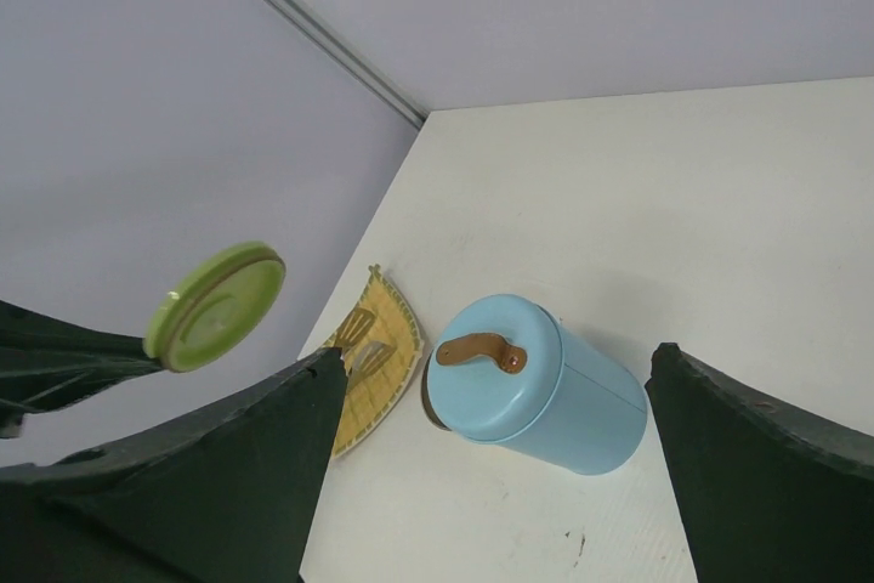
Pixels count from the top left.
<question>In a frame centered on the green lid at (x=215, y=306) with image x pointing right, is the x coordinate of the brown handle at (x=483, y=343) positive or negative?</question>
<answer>positive</answer>
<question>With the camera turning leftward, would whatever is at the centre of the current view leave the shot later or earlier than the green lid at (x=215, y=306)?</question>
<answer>earlier</answer>
